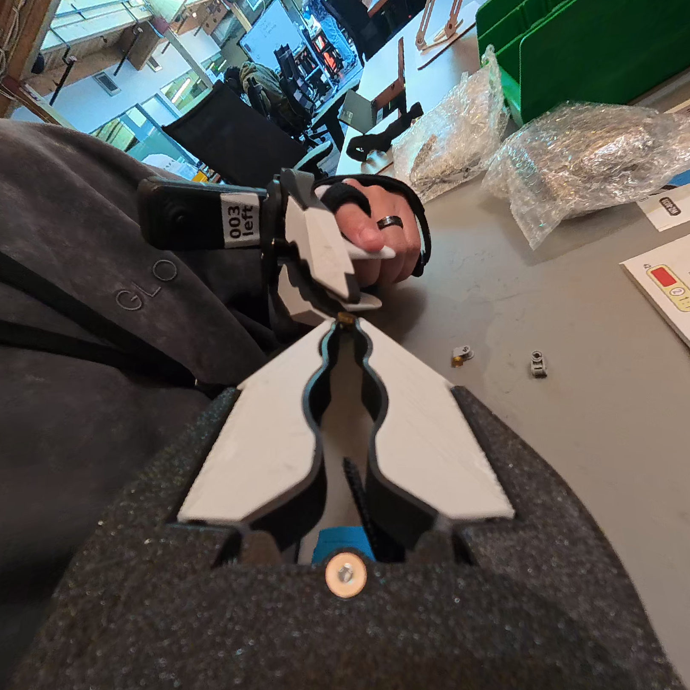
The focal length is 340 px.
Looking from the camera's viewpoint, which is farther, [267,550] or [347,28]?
[347,28]

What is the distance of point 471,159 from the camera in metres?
0.38

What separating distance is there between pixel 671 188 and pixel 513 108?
0.18 meters

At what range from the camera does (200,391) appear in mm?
341

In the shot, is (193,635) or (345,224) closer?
(193,635)

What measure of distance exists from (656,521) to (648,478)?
18 millimetres

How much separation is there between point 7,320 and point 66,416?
0.251 feet

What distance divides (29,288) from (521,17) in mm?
578

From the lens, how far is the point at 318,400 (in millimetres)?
101

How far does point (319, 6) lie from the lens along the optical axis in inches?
131.57

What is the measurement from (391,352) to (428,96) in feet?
2.52

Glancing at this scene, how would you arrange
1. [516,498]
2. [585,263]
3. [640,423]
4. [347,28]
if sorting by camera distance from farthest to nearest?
[347,28], [585,263], [640,423], [516,498]

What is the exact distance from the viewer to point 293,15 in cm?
454.0

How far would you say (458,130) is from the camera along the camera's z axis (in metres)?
0.39

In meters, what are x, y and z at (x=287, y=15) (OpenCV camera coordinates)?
(-0.722, -4.207, 4.547)

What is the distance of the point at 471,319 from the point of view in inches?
10.94

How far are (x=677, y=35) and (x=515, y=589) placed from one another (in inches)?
17.03

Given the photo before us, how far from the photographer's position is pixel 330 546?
17.4 centimetres

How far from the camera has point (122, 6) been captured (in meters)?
4.97

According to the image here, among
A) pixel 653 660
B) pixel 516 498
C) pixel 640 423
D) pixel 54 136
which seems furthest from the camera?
pixel 54 136

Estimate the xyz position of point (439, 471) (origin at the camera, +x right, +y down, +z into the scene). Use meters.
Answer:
(0.020, 0.027, 0.070)

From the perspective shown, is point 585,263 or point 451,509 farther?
point 585,263

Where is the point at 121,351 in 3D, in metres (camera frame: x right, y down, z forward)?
(-0.184, 0.006, 0.287)
